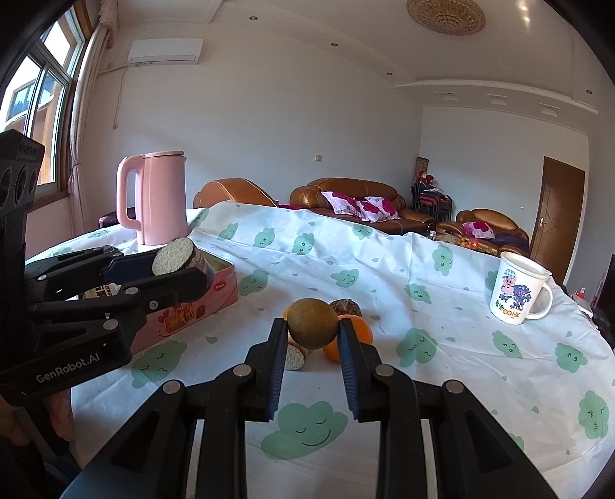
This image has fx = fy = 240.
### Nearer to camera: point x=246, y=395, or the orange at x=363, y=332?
Point x=246, y=395, it seems.

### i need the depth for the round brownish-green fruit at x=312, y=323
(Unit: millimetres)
About 109 millimetres from the camera.

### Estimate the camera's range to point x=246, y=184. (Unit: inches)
About 59.7 inches from the camera.

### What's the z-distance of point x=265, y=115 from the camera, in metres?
It's 2.323 metres away.

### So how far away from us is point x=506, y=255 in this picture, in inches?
It's about 11.4 inches away.

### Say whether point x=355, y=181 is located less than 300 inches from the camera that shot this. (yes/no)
yes

